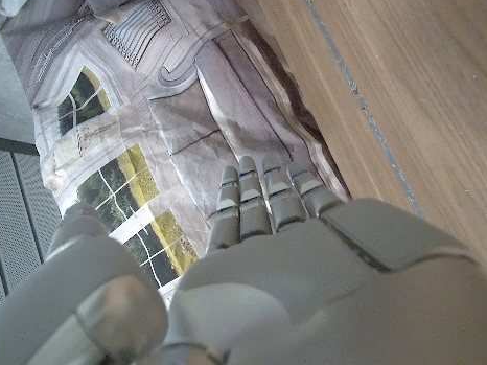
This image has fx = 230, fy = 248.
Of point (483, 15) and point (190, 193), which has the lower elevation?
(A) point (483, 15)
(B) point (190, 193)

A

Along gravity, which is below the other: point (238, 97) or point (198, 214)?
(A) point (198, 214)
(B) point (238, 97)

B

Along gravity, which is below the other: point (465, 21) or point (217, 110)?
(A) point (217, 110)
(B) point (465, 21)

B

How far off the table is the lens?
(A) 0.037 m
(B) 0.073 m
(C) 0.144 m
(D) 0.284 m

C

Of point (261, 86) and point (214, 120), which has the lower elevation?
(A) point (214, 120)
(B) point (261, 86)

B

